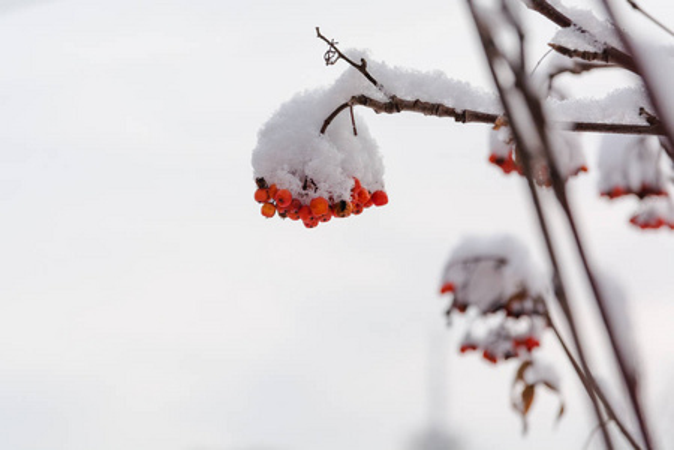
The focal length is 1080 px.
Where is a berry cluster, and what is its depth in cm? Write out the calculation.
Location: (315, 203)
Edge pixels: (255, 200), (385, 203)
Apparent span = √((385 − 255)² + (203 − 200)²) = 130 px
True span ≈ 7.7 cm
Depth = focal length × true span / apparent span = 1080 × 7.7 / 130 = 64.0 cm
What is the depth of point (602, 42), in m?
0.504
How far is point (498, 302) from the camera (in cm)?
61.5
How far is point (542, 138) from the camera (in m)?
0.292
